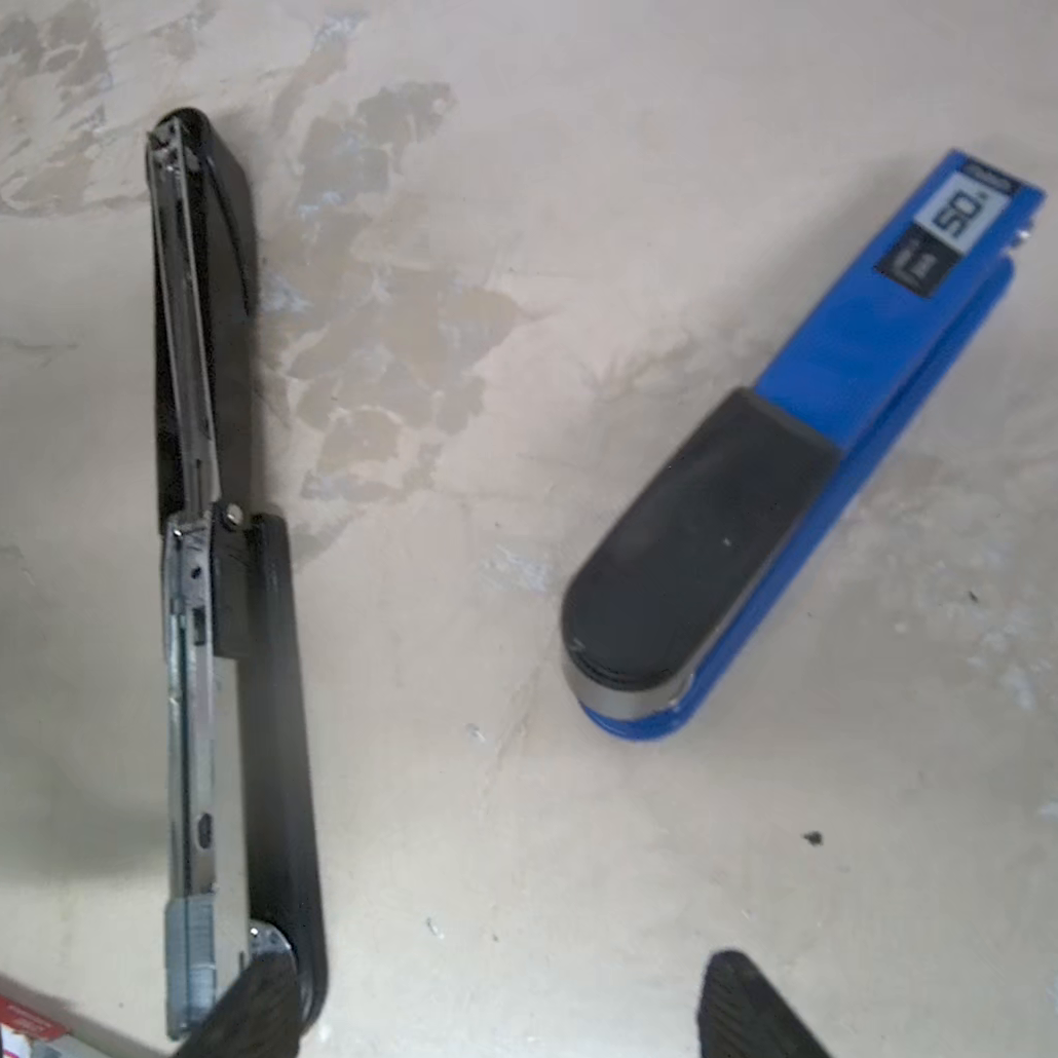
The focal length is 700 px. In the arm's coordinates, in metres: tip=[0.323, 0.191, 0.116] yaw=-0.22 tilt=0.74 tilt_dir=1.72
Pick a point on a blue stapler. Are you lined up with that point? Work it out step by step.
Blue stapler: pixel (785, 481)
Spot straight below the gripper: (606, 886)
Error right in the image: about 0.047 m
Error up in the image: about 0.080 m
Image right, in the arm's axes = (cos(yaw), sin(yaw)) = (cos(-0.22), sin(-0.22)) = (0.976, -0.218)
Image up, in the arm's axes = (-sin(yaw), cos(yaw)) = (0.218, 0.976)
Move = error right * image right + error up * image up = 0.047 * (0.976, -0.218) + 0.080 * (0.218, 0.976) = (0.063, 0.068) m
Target = tip + move = (0.323, 0.191) + (0.063, 0.068) = (0.386, 0.259) m
Distance to move = sqrt(0.063^2 + 0.068^2) = 0.093 m
Lined up (within 0.02 m)? 0.093 >= 0.02, so no
